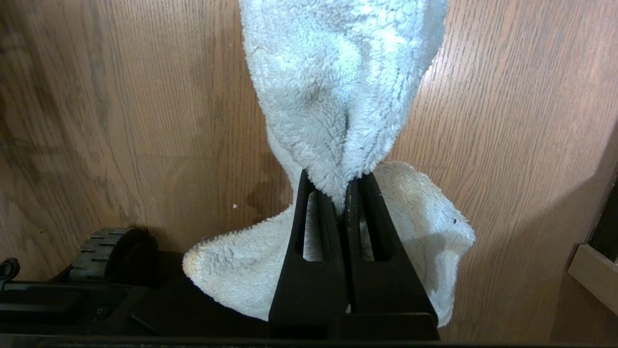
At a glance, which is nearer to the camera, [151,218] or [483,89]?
[483,89]

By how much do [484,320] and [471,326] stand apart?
0.089 feet

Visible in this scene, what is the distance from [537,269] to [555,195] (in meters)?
0.143

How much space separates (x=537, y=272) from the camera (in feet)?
1.788

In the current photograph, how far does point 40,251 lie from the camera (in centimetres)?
58.6

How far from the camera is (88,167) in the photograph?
0.518m

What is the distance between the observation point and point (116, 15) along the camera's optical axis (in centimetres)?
42.6

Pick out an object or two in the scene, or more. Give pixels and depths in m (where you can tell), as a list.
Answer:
- pale blue cloth [338, 86]
- floor [121, 121]: 0.484 m

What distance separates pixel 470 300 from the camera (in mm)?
574

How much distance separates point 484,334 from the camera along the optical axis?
0.605m

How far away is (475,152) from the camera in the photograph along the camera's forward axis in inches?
18.29

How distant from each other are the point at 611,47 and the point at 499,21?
157 mm

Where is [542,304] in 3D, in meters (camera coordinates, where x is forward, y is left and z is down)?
(0.573, -0.436, 0.227)

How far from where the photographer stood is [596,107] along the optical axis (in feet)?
1.427

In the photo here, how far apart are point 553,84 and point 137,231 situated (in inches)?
26.50

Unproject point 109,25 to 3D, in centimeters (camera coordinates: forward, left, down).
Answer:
(43.2, 27.9, -21.8)

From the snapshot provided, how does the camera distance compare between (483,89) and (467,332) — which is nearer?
(483,89)
